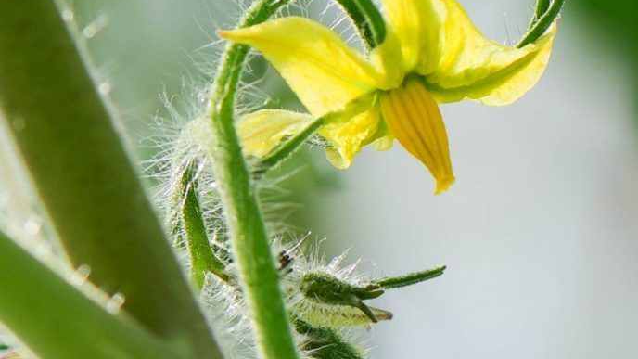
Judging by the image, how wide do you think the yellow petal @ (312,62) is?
0.2 inches
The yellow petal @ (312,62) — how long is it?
0.4 inches
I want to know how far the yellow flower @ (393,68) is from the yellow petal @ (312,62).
0.3 inches
